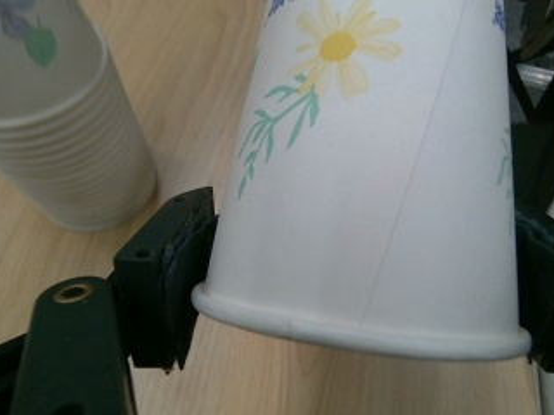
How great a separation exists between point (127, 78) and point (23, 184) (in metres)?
0.136

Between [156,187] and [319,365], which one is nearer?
[319,365]

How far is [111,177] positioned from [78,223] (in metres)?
0.042

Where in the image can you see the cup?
(378, 173)

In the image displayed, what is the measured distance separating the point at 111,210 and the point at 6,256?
0.213ft

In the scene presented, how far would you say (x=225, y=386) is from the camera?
0.639 ft

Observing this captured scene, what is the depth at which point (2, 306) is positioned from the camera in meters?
0.211

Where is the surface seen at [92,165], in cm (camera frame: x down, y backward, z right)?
(-2.1, -18.9, -8.9)

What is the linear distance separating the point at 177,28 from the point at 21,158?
0.205 meters

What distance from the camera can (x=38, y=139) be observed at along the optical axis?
0.162 meters

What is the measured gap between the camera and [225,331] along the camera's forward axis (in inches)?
8.19

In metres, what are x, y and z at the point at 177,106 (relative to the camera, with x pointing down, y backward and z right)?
(-0.075, -0.283, -0.073)

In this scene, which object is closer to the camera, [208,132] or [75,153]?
[75,153]

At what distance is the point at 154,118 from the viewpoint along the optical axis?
10.91 inches

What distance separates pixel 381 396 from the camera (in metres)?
0.194

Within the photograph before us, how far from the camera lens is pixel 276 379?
0.197 meters

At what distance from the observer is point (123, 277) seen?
7.1cm

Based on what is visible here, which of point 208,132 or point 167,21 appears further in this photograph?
point 167,21
